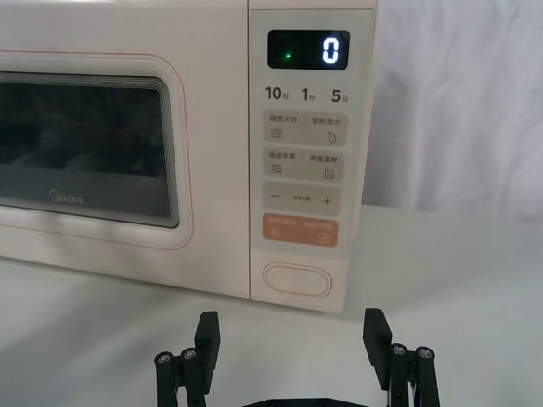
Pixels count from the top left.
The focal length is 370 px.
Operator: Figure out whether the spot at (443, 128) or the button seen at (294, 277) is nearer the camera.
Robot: Pretty sure it's the button seen at (294, 277).
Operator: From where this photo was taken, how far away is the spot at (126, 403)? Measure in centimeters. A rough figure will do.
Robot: The depth is 24 centimeters.
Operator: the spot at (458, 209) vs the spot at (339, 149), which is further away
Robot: The spot at (458, 209) is further.
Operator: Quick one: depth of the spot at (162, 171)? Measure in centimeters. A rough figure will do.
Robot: Maybe 30 centimeters.
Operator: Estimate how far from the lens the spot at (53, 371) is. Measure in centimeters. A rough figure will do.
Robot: 27 centimeters from the camera.
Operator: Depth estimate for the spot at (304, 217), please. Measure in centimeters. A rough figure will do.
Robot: Its depth is about 28 centimeters.
